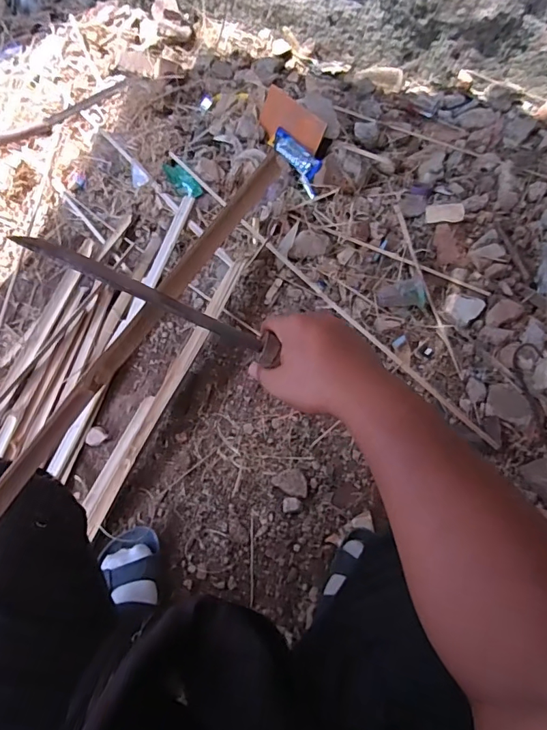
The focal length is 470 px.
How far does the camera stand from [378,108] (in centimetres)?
123.3

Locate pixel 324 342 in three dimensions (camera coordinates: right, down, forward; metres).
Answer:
(0.041, -0.018, 0.383)

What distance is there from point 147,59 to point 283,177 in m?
0.553

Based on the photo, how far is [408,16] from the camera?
1.196 meters

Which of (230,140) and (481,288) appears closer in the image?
(481,288)

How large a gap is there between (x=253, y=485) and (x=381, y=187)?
732mm

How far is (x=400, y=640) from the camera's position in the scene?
344mm

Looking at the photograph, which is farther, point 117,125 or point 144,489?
point 117,125

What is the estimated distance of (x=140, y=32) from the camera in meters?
1.367

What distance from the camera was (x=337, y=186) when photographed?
3.453 ft

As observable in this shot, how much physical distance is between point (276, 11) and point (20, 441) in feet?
4.290

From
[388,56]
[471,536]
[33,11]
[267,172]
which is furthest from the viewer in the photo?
[33,11]

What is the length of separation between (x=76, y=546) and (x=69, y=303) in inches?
25.66

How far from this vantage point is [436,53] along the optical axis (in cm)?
123.3

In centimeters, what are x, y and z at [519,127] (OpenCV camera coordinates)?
(63.1, -61.0, 120.7)

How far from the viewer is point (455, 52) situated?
47.62 inches

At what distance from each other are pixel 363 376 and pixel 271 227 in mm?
752

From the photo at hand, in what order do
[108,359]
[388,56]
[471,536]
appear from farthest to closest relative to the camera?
[388,56], [108,359], [471,536]

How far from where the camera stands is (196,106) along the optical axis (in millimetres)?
1225

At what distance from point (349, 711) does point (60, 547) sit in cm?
27.1

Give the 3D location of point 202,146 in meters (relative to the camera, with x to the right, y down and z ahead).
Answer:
(-0.169, -0.518, 1.114)

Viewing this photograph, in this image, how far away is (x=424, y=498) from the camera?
1.008ft

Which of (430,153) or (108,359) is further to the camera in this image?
(430,153)
